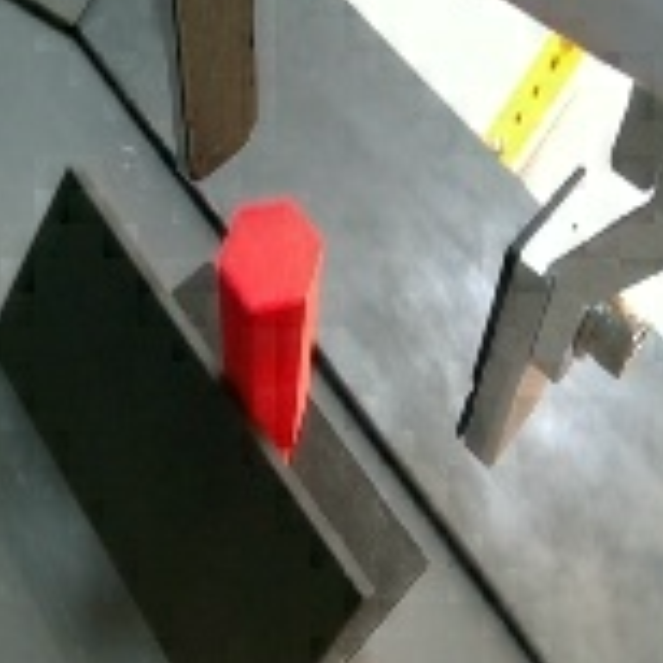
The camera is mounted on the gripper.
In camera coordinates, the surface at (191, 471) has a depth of 0.163m.
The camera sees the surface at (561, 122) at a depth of 0.562m.
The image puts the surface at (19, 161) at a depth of 0.295m.
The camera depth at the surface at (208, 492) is 0.161m.
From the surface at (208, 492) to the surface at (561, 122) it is 0.480m.
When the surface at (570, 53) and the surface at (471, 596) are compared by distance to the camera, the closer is the surface at (471, 596).
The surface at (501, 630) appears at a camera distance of 0.348m.
